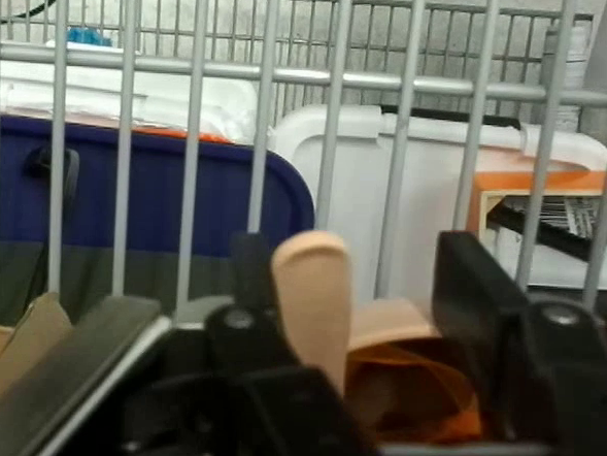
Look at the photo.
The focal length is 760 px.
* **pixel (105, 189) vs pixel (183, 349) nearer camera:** pixel (183, 349)
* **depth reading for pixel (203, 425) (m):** 0.119
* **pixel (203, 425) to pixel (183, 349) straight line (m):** 0.013
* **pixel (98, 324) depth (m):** 0.125
